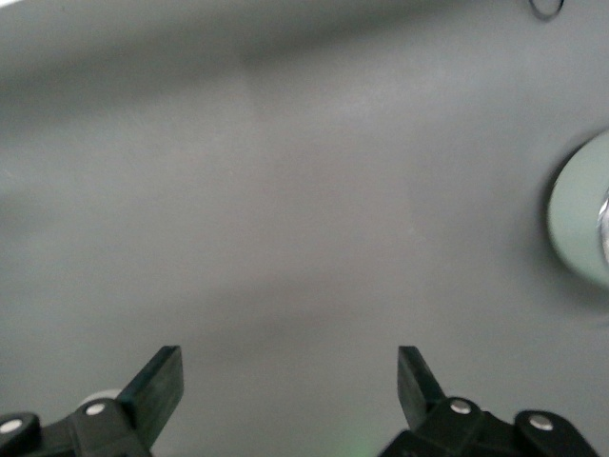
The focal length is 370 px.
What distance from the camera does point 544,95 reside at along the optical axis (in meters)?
0.55

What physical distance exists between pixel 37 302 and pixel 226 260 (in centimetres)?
37.3

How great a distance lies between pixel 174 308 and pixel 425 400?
620 mm

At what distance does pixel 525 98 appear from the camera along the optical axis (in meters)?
0.55

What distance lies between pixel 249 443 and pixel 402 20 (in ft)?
2.57

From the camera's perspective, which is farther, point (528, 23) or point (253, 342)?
point (253, 342)

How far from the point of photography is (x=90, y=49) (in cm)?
58.3

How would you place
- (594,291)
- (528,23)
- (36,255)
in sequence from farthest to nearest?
(36,255) → (594,291) → (528,23)

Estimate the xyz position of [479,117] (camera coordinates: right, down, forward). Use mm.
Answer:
(264, -173, 562)

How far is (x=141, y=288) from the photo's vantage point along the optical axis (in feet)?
2.16

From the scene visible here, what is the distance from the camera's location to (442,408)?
106 millimetres

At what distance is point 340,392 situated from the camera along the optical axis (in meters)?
0.67

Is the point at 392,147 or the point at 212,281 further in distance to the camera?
the point at 212,281

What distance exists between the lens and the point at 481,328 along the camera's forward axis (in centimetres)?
62.8

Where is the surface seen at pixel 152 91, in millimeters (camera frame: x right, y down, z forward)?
(-249, -222, 589)

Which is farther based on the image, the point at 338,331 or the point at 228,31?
the point at 338,331

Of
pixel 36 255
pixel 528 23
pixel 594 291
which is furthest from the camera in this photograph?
pixel 36 255

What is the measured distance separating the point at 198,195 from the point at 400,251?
349 millimetres

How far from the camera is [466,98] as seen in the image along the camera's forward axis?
55.8cm

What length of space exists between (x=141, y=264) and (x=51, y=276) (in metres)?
0.17

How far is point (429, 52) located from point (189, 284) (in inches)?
21.35

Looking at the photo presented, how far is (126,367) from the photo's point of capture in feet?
2.27

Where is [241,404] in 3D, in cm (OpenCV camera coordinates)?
(-12.4, 32.8, 68.9)
